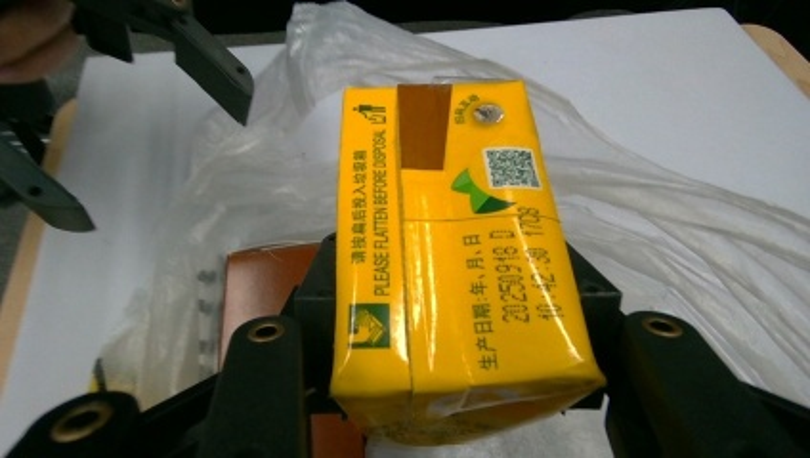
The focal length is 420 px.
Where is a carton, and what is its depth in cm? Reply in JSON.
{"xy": [459, 258], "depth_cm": 6.3}
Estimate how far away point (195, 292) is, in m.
0.17
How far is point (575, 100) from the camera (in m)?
0.29
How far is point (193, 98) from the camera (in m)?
0.27
